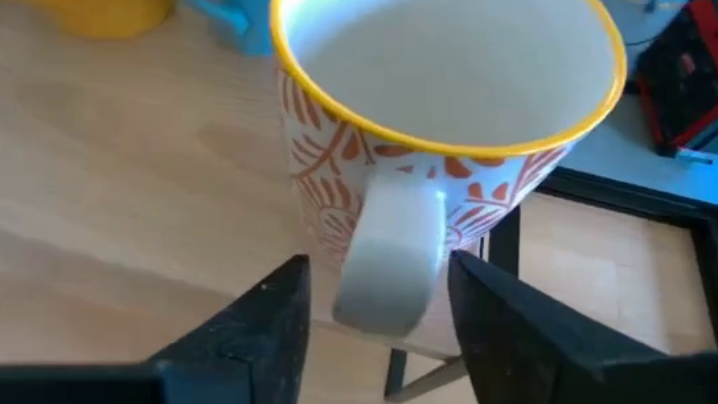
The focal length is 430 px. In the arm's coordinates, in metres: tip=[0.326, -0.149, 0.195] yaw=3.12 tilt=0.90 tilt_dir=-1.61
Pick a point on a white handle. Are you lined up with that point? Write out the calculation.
White handle: pixel (396, 254)
Spot straight below the gripper: (382, 274)
Offset right in the image: about -0.001 m
Offset up in the image: about -0.006 m, after correcting for the viewing angle (in raw pixels, the point is above the landing spot)
Image right, in the arm's axes = (cos(yaw), sin(yaw)) = (cos(3.12), sin(3.12)) = (-1.000, 0.022)
Image up, in the arm's axes = (-sin(yaw), cos(yaw)) = (-0.022, -1.000)
Move = offset right * image right + offset up * image up = -0.001 * (-1.000, 0.022) + (-0.006) * (-0.022, -1.000) = (0.001, 0.006) m
Goal = tip + move = (0.326, -0.149) + (0.001, 0.006) = (0.327, -0.143) m
Length of the move = sqrt(0.001^2 + 0.006^2) = 0.006 m
Lined up (within 0.02 m)? 0.006 < 0.02, so yes
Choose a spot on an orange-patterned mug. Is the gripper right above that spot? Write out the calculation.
Orange-patterned mug: pixel (401, 180)
Spot straight below the gripper: (382, 274)
Offset right in the image: about 0.002 m
Offset up in the image: about 0.011 m
Image right, in the arm's axes = (cos(yaw), sin(yaw)) = (cos(3.12), sin(3.12)) = (-1.000, 0.022)
Image up, in the arm's axes = (-sin(yaw), cos(yaw)) = (-0.022, -1.000)
Move = offset right * image right + offset up * image up = 0.002 * (-1.000, 0.022) + 0.011 * (-0.022, -1.000) = (-0.002, -0.011) m
Goal = tip + move = (0.326, -0.149) + (-0.002, -0.011) = (0.324, -0.160) m
Length of the move = sqrt((-0.002)^2 + (-0.011)^2) = 0.011 m
Lined up (within 0.02 m)? 0.011 < 0.02, so yes
